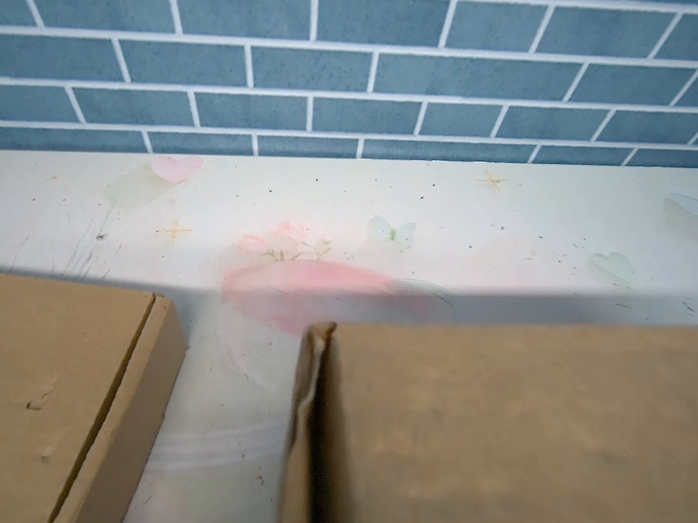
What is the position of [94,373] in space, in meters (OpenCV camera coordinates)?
(-0.124, 0.051, 0.150)

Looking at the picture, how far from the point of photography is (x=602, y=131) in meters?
0.47

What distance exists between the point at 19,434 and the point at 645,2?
1.846 ft

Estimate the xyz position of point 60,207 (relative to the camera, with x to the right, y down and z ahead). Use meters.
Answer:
(-0.266, -0.046, 0.297)

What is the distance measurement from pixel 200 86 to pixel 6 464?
1.161ft

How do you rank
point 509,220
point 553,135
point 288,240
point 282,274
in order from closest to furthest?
point 282,274
point 288,240
point 509,220
point 553,135

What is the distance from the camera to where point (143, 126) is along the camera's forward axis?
389 mm

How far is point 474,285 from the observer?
0.985 ft

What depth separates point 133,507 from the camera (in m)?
0.16

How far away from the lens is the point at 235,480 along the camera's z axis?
0.17 metres

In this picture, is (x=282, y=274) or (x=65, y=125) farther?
(x=65, y=125)

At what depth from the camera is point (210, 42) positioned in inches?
13.71

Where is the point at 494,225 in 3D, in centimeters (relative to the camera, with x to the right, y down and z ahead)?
(13.7, -2.9, 35.8)

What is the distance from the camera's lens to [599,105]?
449 mm

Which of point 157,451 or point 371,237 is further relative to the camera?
point 371,237

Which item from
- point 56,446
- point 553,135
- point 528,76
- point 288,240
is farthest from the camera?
point 553,135

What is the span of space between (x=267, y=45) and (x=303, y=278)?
22.7 centimetres

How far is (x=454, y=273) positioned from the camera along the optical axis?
30.6 centimetres

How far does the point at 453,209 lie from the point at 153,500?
13.12 inches

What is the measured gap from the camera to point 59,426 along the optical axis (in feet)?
0.43

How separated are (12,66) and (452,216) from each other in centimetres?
45.6

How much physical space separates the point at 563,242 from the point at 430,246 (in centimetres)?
13.0

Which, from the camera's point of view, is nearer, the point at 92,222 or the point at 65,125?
the point at 92,222
